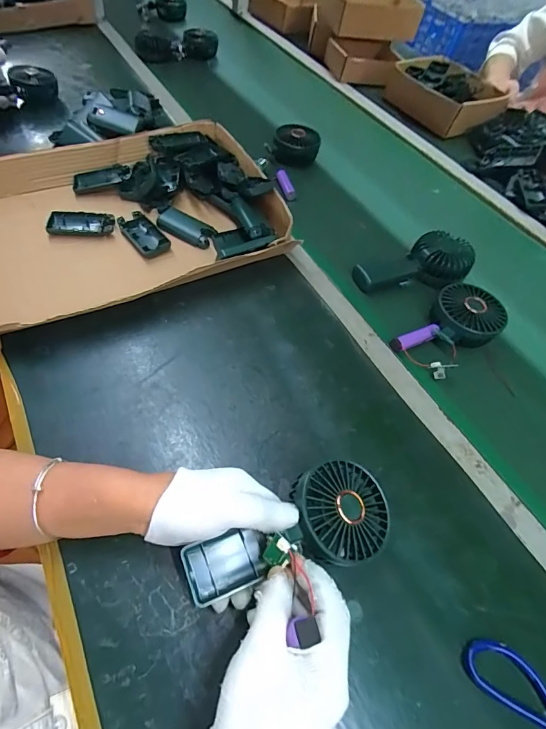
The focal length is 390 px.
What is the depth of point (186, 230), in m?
0.581
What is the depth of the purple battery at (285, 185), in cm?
68.8
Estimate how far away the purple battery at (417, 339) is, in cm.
50.9
